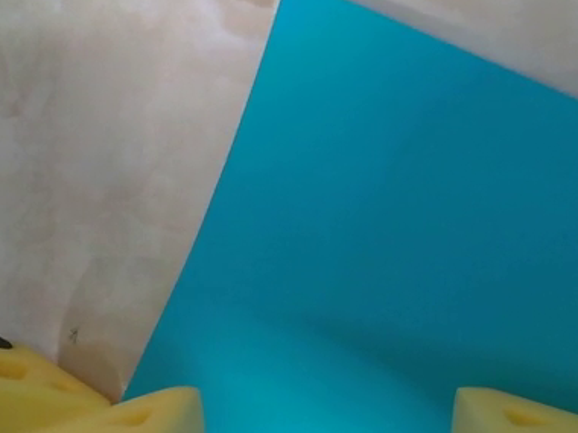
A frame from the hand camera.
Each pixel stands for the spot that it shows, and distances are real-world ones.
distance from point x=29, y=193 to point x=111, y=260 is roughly 3.6cm
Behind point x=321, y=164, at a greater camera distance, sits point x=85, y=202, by 4.0cm.
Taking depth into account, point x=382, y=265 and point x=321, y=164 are 2.1cm apart.
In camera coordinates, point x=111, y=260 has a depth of 14.3cm.
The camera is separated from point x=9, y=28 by 16.2cm.
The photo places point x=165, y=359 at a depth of 13.4cm.
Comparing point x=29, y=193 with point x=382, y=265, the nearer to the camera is point x=382, y=265.
